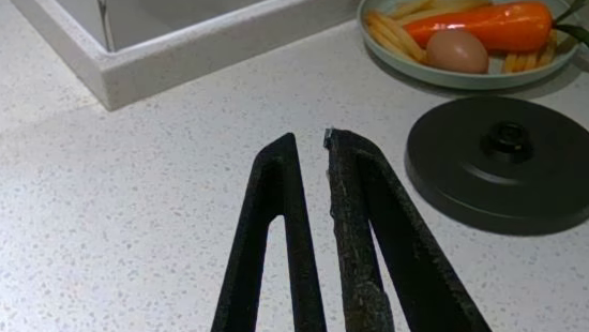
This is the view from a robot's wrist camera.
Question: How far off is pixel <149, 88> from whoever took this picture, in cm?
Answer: About 59.5 centimetres.

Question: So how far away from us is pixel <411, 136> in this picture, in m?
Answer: About 0.529 metres.

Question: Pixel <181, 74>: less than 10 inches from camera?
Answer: No.

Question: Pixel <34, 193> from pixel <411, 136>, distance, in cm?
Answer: About 28.6 centimetres.

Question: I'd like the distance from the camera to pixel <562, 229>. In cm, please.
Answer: About 46.8 centimetres.

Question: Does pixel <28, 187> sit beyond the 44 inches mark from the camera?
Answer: No.

